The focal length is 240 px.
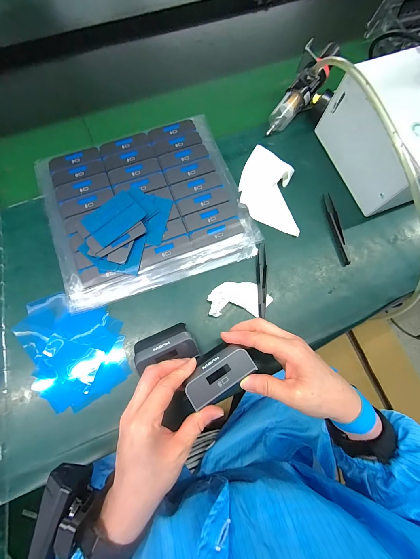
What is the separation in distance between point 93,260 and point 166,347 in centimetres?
14.6

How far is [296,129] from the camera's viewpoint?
401 mm

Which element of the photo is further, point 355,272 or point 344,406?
point 355,272

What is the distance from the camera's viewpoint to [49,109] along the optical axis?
461 millimetres

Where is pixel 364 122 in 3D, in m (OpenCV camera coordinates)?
(0.203, -0.207, 0.320)

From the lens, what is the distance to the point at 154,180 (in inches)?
13.78

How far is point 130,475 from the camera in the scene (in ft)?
0.667

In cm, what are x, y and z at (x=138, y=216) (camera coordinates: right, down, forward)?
(-9.6, -8.5, 32.6)

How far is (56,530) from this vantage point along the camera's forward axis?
19.9 cm

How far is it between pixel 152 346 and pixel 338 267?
275 millimetres

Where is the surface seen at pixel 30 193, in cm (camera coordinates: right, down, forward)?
(-26.0, -12.6, 35.4)

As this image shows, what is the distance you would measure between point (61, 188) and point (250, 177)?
0.906ft

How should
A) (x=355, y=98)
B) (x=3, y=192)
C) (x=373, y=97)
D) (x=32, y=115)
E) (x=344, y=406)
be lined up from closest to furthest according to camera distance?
(x=344, y=406) < (x=373, y=97) < (x=355, y=98) < (x=3, y=192) < (x=32, y=115)

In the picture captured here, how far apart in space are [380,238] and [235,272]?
226 millimetres

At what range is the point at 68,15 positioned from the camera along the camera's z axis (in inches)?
24.19

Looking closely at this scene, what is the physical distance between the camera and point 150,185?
34.7cm

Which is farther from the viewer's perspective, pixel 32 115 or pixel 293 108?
pixel 32 115

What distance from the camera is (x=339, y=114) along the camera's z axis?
350 mm

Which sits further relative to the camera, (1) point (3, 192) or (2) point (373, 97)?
(1) point (3, 192)

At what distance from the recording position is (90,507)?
21.3 centimetres

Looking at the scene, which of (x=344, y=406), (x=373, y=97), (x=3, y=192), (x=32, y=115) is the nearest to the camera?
(x=344, y=406)

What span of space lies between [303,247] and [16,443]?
17.19 inches

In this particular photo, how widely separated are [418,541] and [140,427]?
23.1cm
